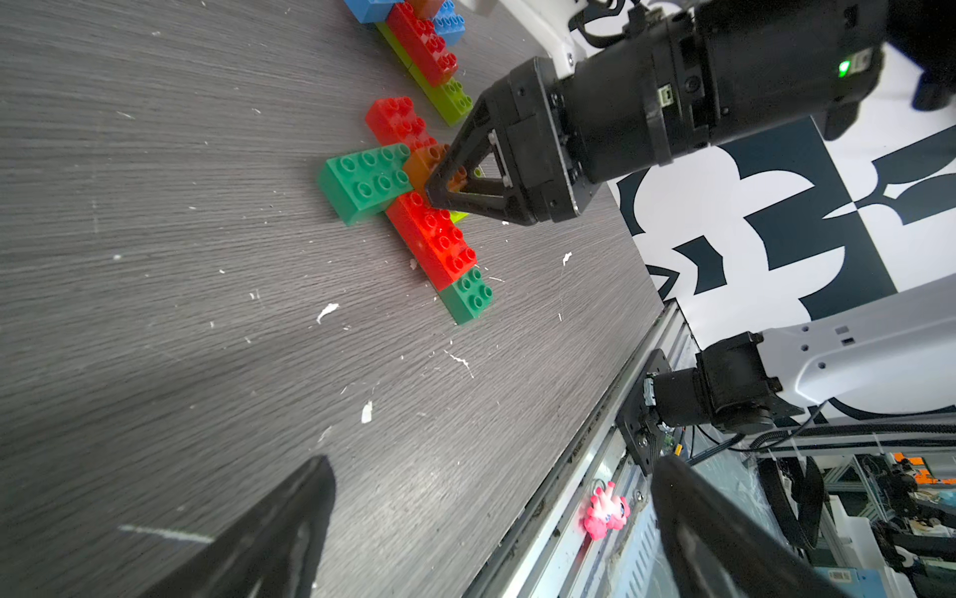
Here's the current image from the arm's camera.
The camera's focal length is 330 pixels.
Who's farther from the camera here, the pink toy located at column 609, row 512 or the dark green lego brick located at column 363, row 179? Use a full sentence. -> Seen from the camera, of the pink toy located at column 609, row 512 and the dark green lego brick located at column 363, row 179 the further one is the pink toy.
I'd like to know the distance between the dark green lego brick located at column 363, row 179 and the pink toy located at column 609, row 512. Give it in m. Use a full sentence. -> A string stretched from the dark green lego brick located at column 363, row 179 to the pink toy located at column 609, row 512 would measure 0.323 m.
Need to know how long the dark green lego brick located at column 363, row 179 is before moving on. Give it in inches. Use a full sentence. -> Lengthwise, the dark green lego brick located at column 363, row 179 comes in at around 2.1 in.
